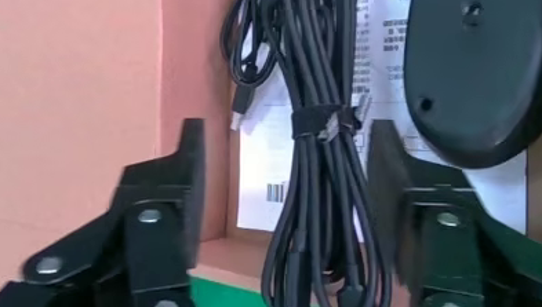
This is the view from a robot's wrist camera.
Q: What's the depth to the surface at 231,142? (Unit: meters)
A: about 0.302 m
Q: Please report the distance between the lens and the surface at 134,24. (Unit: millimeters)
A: about 267 mm
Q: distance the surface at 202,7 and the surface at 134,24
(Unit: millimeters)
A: about 32 mm
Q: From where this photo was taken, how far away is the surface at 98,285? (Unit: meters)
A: about 0.109 m
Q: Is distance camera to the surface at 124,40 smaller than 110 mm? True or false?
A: false
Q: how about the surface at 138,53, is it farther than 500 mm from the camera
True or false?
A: false
